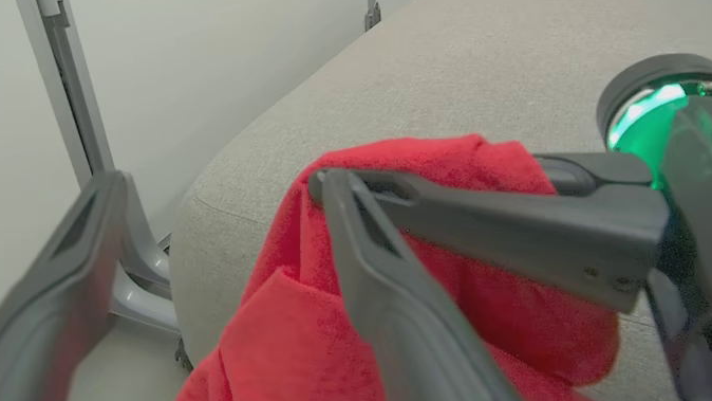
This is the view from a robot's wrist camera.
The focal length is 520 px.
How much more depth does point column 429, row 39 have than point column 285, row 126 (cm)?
15.3

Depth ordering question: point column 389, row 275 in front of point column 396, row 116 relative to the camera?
Yes

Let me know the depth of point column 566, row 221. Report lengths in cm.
13.2

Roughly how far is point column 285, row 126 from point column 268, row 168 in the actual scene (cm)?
8.2

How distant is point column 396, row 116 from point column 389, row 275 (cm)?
45.3

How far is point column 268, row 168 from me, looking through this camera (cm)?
48.4

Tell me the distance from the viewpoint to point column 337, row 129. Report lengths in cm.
51.6

